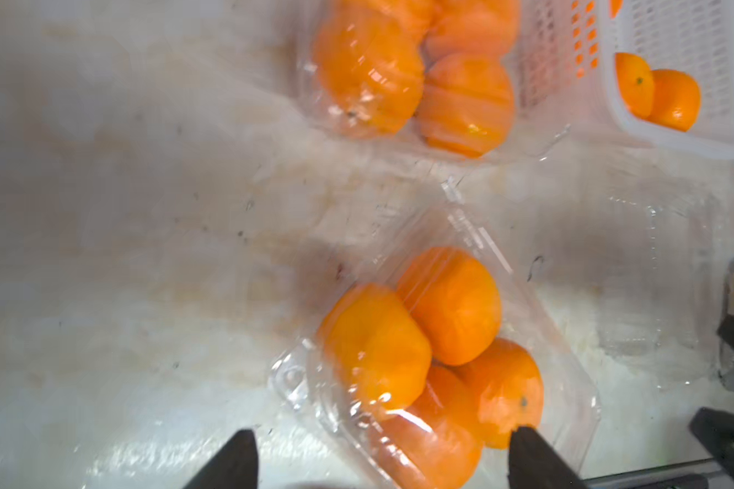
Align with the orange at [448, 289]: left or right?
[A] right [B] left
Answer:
[A] right
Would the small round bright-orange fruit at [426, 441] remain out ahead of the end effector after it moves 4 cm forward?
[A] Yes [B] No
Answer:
[A] Yes
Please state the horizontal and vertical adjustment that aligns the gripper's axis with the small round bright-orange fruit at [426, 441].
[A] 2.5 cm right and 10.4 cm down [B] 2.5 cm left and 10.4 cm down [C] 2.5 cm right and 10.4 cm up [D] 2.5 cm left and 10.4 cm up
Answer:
[A] 2.5 cm right and 10.4 cm down
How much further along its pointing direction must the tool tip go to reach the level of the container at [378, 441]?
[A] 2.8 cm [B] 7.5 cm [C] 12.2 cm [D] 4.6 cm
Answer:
[B] 7.5 cm
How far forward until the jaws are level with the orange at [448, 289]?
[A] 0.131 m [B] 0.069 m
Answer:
[A] 0.131 m
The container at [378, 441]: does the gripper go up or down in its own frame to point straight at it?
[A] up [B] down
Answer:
[B] down
